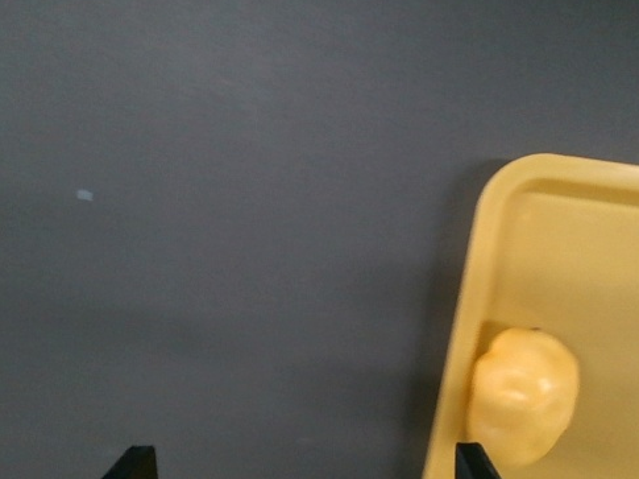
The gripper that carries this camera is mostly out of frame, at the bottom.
Prompt: How far ahead of the fingertips is the yellow tray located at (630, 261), measured along the gripper's pointing direction, in cm?
Response: 16.4 cm

Prompt: The gripper must shift which way to line up with the yellow tray, left or right?
Response: right

Prompt: What up/down adjustment of the end effector, in its own frame, centers it on the yellow tray, in cm?
Response: 6.2 cm up

